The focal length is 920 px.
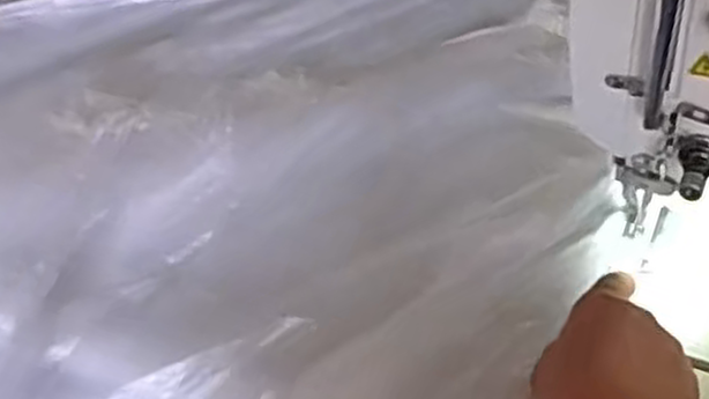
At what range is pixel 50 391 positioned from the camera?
0.598 meters

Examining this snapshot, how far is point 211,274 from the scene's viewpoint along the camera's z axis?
624 mm

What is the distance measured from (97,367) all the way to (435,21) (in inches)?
14.62

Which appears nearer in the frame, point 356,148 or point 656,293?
point 656,293

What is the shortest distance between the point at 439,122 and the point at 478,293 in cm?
16.4

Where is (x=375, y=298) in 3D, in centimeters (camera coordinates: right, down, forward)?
(1.4, 5.8, 55.5)

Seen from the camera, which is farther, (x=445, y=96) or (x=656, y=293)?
(x=445, y=96)

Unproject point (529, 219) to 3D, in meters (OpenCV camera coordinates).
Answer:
(0.112, 0.013, 0.580)

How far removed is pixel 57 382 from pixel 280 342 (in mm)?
143

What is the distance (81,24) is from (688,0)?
56.1cm

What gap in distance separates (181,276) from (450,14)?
31.5 cm

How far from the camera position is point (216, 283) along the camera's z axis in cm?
62.2

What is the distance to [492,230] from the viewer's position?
1.895 ft

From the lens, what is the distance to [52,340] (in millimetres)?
601

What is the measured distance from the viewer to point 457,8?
2.547 ft

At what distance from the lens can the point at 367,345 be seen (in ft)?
1.738

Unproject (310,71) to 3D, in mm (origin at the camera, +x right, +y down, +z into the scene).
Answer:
(-32, -100, 729)

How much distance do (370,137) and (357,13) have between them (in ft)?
0.541

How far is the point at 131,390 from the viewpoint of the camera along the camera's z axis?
56.6 centimetres

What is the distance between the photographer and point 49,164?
2.039 feet
